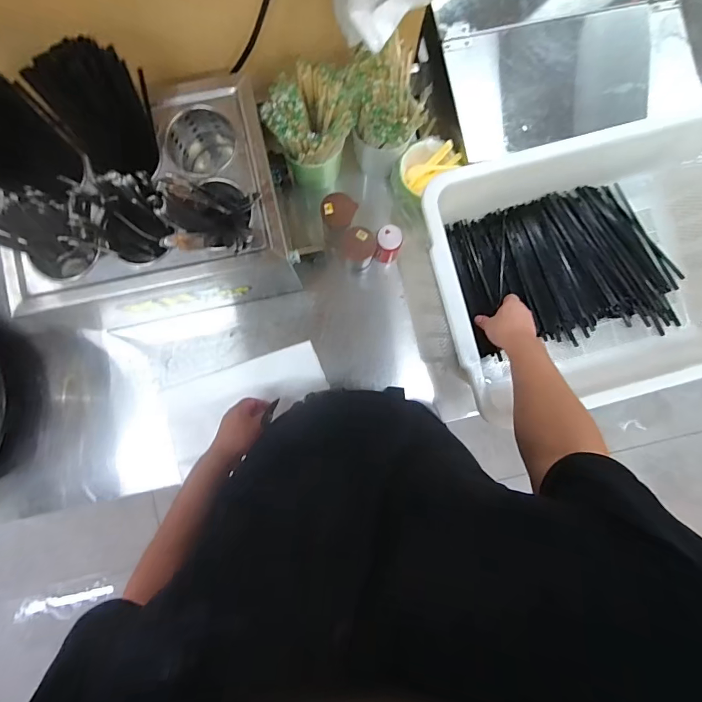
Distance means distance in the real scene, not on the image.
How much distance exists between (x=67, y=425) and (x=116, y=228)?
0.560 m

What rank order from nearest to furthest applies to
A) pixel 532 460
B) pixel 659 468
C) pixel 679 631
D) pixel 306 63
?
1. pixel 679 631
2. pixel 532 460
3. pixel 306 63
4. pixel 659 468

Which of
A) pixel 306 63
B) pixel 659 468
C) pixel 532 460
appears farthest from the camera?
pixel 659 468

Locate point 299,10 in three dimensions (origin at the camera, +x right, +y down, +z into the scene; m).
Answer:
(-0.078, -0.511, 0.609)

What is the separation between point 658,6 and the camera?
733 mm

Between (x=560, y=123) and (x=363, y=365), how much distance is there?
561mm

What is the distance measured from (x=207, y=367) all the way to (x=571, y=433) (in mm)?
629

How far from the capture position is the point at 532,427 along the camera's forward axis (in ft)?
1.710

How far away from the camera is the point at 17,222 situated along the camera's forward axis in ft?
1.923

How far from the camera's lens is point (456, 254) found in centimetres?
77.8

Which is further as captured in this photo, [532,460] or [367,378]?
[367,378]

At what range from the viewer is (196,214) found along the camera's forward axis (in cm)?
62.0

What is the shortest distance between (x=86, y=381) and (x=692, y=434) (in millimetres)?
1988

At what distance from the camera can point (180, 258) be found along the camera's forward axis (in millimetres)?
593

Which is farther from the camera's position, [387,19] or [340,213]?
[340,213]

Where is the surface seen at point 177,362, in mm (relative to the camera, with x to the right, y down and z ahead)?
(-338, 23, 791)

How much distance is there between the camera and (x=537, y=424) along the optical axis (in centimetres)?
51.6

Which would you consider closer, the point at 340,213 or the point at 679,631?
the point at 679,631

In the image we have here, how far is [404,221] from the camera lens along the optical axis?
2.575ft

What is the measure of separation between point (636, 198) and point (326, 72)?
65.0 cm

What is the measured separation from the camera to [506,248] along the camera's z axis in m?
0.773

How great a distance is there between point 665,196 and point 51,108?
1.028 metres

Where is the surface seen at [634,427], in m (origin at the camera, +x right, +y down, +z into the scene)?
(1.116, 0.300, 1.593)
